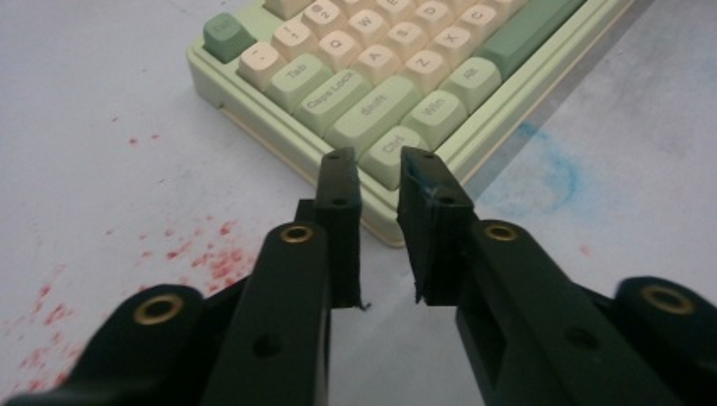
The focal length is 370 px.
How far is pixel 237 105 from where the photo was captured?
168mm

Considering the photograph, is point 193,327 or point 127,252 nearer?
point 193,327

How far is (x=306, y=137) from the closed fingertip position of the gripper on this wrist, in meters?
0.05

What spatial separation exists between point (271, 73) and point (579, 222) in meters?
0.14

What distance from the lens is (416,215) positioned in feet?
0.30

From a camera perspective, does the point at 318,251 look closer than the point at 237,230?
Yes

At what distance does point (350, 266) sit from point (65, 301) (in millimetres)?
139

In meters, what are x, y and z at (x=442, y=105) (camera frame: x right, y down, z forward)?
(0.032, -0.038, 0.141)

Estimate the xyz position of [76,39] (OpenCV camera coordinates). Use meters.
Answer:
(-0.191, -0.111, 0.247)

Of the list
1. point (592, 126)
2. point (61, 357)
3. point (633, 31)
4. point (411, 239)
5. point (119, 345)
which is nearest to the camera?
point (119, 345)

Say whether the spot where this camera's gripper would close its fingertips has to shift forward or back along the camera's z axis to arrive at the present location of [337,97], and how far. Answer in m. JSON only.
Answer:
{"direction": "forward", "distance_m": 0.040}

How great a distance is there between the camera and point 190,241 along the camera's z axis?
0.16 m

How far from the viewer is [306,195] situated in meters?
0.16

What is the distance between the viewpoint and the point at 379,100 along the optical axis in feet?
0.48

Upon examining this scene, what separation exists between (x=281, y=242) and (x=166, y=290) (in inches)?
0.88

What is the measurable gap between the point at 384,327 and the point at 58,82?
0.25 m

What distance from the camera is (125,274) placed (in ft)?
0.51

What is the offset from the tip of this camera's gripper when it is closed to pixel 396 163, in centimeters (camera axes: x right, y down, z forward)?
(0.9, -1.0, 2.3)

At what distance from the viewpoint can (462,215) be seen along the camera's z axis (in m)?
0.08

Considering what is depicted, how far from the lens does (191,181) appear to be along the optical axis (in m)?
0.17

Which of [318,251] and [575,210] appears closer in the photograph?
[318,251]

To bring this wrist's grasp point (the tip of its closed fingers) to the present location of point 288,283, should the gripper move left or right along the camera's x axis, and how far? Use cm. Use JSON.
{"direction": "left", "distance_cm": 1.7}

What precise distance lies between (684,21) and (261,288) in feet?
0.80

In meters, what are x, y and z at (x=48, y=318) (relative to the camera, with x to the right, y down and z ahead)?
(-0.126, 0.047, 0.148)

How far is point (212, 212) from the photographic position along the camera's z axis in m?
0.17

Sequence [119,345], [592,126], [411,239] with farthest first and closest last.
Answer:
1. [592,126]
2. [411,239]
3. [119,345]

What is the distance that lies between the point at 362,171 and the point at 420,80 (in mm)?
46
